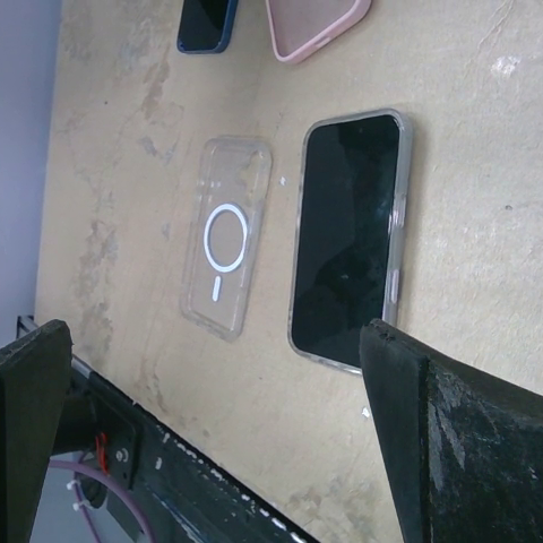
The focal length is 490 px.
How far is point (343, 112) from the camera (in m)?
0.310
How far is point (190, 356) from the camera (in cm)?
43.3
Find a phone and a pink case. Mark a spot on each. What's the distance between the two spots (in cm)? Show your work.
Phone: pixel (350, 243), depth ≈ 29.1 cm
Pink case: pixel (300, 28), depth ≈ 33.6 cm
Gap in the image plane ≈ 15.3 cm
Depth gap = 33.6 - 29.1 = 4.5 cm
Distance = √(gap in the image plane² + depth gap²) = √(15.3² + 4.5²) = 15.9 cm
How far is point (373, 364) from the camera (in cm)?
13.7
